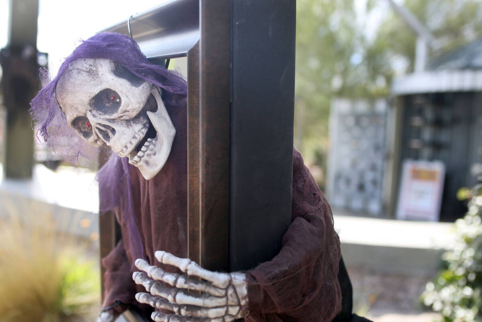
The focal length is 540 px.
pixel 281,125 range from camera: 735 mm
depth reading for the skull: 760 mm
3D distance between the skull near 117,112 and pixel 281,125: 234 mm
viewer distance to pixel 258,130: 715 mm
pixel 258,130 to pixel 233,203 straight line: 103 mm
lens-to-pixel 233,203 distance: 707 mm
